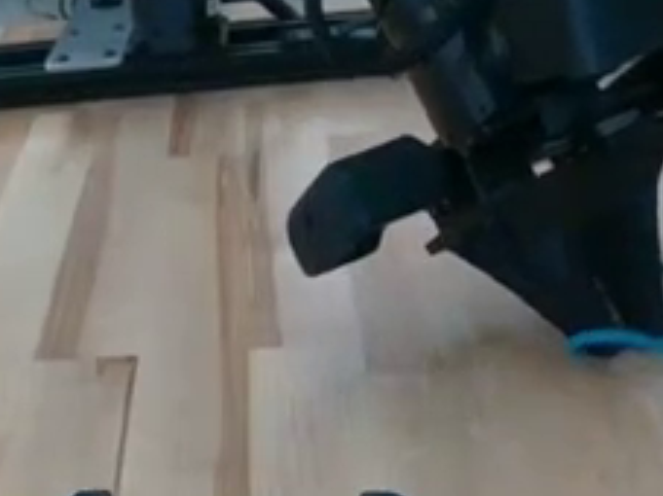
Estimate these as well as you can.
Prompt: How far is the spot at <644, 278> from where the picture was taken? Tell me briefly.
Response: Roughly 14.2 in from the viewpoint.

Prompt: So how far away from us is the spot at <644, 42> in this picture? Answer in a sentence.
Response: I'd say 12.4 in.

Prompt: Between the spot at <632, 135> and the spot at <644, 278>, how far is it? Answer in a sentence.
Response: I get 2.0 in.

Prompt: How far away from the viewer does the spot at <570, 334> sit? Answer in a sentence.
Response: That's 14.5 in.

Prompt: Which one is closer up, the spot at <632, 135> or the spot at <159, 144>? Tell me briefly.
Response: The spot at <632, 135>, by the look of it.

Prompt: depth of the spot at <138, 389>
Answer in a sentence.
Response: It's 13.6 in away.

